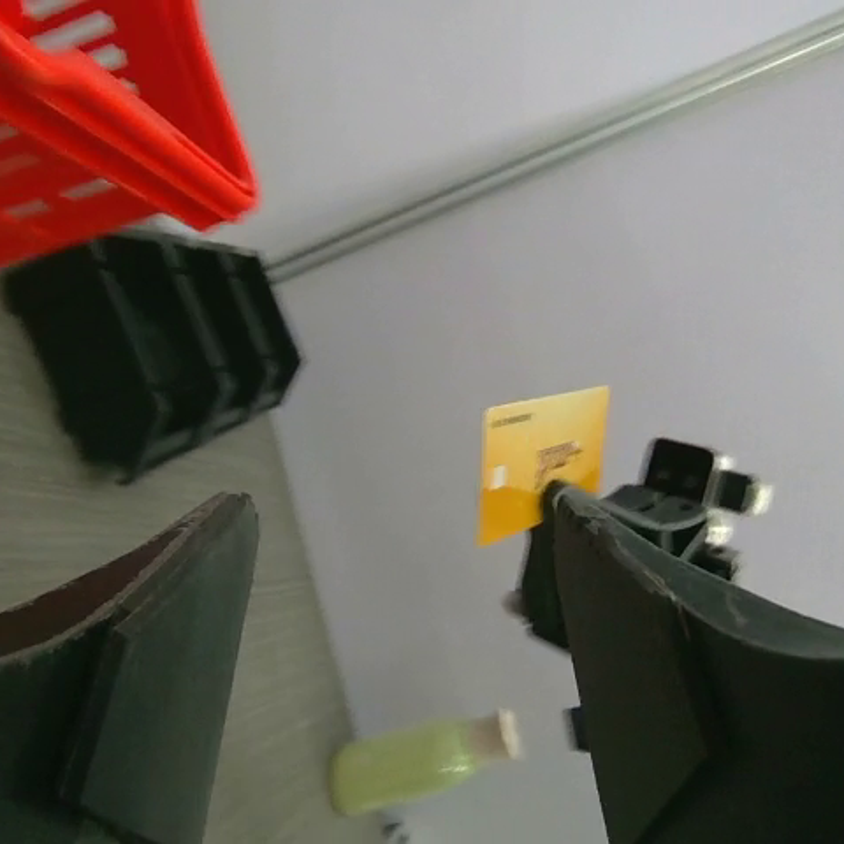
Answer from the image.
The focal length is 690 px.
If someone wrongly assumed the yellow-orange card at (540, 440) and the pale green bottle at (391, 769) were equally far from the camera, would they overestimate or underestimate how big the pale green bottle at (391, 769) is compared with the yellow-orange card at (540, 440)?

underestimate

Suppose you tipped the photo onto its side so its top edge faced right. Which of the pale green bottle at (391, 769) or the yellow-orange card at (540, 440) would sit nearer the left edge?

the pale green bottle

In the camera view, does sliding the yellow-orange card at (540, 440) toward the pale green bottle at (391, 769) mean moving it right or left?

left

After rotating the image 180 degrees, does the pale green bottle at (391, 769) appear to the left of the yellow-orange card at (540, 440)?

no

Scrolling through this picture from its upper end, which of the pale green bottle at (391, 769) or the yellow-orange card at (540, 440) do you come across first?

the yellow-orange card

